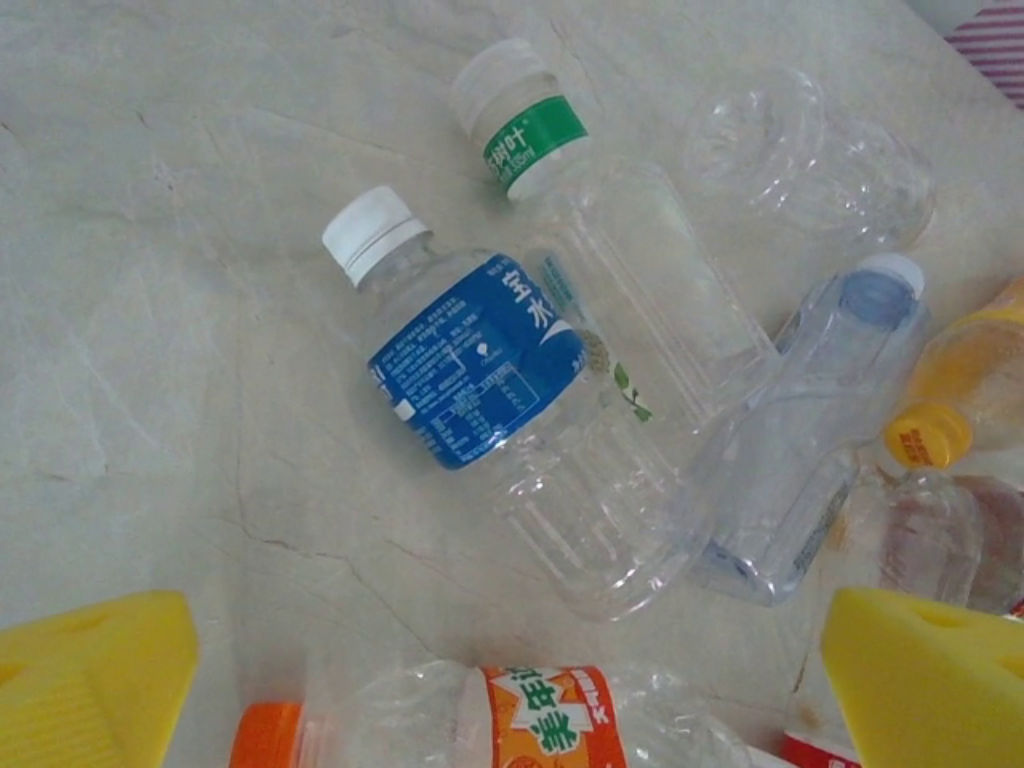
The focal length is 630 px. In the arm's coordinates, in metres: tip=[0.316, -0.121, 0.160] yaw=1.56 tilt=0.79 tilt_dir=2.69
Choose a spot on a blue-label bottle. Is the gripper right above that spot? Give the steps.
Blue-label bottle: pixel (482, 360)
Where the gripper would land: (346, 577)
Error right in the image: about 0.026 m
Error up in the image: about 0.064 m
Image right, in the arm's axes = (cos(yaw), sin(yaw)) = (cos(1.56), sin(1.56)) = (0.011, 1.000)
Image up, in the arm's axes = (-sin(yaw), cos(yaw)) = (-1.000, 0.011)
Move = error right * image right + error up * image up = 0.026 * (0.011, 1.000) + 0.064 * (-1.000, 0.011) = (-0.064, 0.027) m
New position = tip + move = (0.316, -0.121) + (-0.064, 0.027) = (0.252, -0.094) m
Distance to move = sqrt((-0.064)^2 + 0.027^2) = 0.069 m
Lined up (within 0.02 m)? 0.069 >= 0.02, so no
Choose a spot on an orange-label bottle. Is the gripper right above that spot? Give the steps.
Orange-label bottle: pixel (544, 722)
Where the gripper would land: (346, 577)
Error right in the image: about 0.050 m
Error up in the image: about -0.039 m
Image right, in the arm's axes = (cos(yaw), sin(yaw)) = (cos(1.56), sin(1.56)) = (0.011, 1.000)
Image up, in the arm's axes = (-sin(yaw), cos(yaw)) = (-1.000, 0.011)
Move = error right * image right + error up * image up = 0.050 * (0.011, 1.000) + (-0.039) * (-1.000, 0.011) = (0.040, 0.050) m
New position = tip + move = (0.316, -0.121) + (0.040, 0.050) = (0.356, -0.071) m
Distance to move = sqrt(0.040^2 + 0.050^2) = 0.064 m
Lined up (within 0.02 m)? 0.064 >= 0.02, so no
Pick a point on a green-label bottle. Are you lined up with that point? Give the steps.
Green-label bottle: pixel (528, 135)
Where the gripper would land: (346, 577)
Error right in the image: about 0.050 m
Error up in the image: about 0.157 m
Image right, in the arm's axes = (cos(yaw), sin(yaw)) = (cos(1.56), sin(1.56)) = (0.011, 1.000)
Image up, in the arm's axes = (-sin(yaw), cos(yaw)) = (-1.000, 0.011)
Move = error right * image right + error up * image up = 0.050 * (0.011, 1.000) + 0.157 * (-1.000, 0.011) = (-0.156, 0.052) m
New position = tip + move = (0.316, -0.121) + (-0.156, 0.052) = (0.160, -0.069) m
Distance to move = sqrt((-0.156)^2 + 0.052^2) = 0.164 m
Lined up (within 0.02 m)? 0.164 >= 0.02, so no
